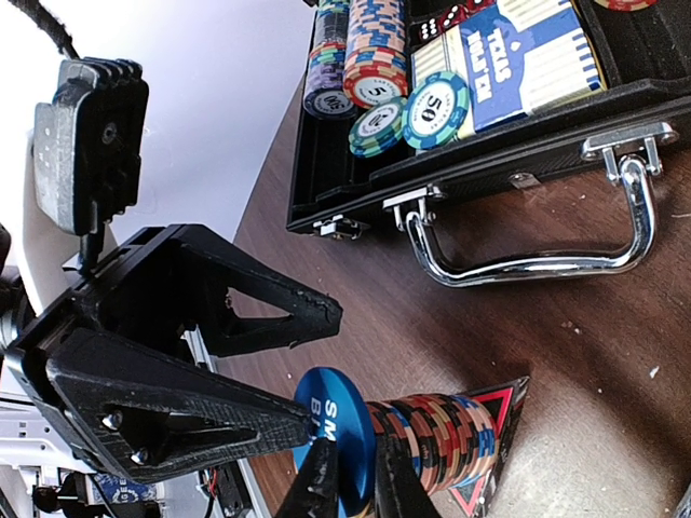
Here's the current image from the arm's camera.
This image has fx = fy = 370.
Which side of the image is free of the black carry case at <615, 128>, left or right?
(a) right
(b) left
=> b
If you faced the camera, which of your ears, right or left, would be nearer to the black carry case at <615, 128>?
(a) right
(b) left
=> b
